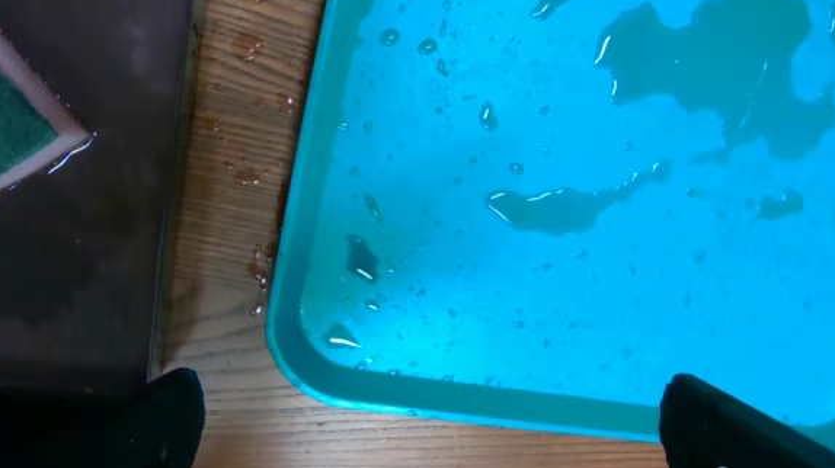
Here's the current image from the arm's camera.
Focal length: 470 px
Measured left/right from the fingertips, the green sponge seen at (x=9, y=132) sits 15.2 cm left.
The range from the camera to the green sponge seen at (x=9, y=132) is 16.8 cm.
